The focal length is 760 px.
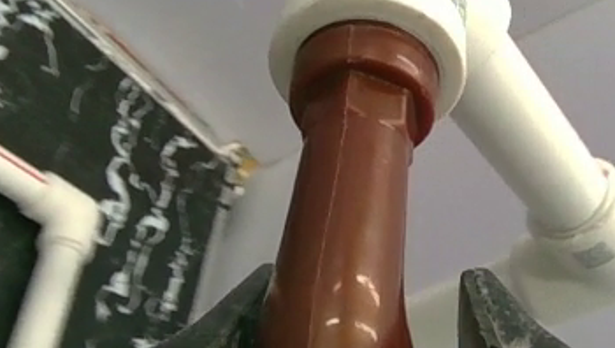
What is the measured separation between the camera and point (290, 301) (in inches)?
4.19

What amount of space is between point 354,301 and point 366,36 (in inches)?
1.89

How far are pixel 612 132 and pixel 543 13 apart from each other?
0.175 metres

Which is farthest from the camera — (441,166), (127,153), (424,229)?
(127,153)

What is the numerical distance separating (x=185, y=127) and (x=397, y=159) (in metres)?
0.628

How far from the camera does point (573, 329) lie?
16.75 inches

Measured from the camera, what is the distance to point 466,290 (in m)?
0.125

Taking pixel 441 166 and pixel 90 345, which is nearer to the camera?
pixel 90 345

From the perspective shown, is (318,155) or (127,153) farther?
(127,153)

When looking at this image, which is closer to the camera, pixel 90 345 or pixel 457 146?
pixel 90 345

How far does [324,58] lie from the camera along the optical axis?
0.425 feet

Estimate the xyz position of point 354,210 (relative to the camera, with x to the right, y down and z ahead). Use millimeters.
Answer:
(7, 5, 113)

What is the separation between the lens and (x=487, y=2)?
16.7 cm

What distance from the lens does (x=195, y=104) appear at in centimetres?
76.2

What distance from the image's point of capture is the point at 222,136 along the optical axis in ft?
2.579

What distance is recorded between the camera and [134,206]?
636 mm

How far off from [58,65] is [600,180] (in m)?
0.512

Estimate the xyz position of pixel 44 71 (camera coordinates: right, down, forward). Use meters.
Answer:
(-0.199, -0.079, 0.621)

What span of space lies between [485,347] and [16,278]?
0.475 metres

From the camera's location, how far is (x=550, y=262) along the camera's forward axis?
234 millimetres

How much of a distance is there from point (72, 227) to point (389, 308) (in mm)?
463

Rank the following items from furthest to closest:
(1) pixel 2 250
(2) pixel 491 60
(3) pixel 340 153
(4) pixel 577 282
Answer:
1. (1) pixel 2 250
2. (4) pixel 577 282
3. (2) pixel 491 60
4. (3) pixel 340 153

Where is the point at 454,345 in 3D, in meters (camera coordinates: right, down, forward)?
(0.054, 0.062, 0.272)
